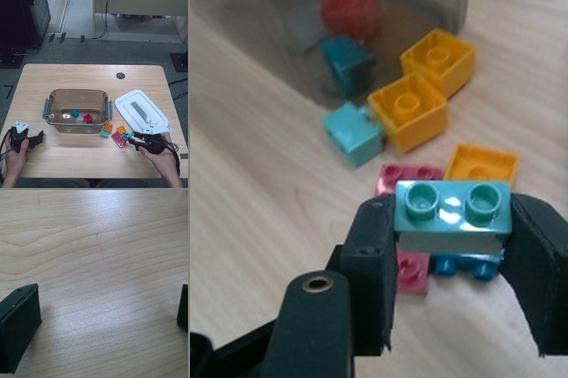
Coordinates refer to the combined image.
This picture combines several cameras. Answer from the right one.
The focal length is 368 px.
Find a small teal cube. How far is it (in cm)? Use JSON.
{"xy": [354, 134], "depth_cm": 19.5}
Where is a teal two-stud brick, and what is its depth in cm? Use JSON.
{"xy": [450, 206], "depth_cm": 9.7}
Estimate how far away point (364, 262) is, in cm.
7.3
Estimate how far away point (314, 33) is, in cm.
17.0
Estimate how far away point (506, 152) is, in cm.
17.9
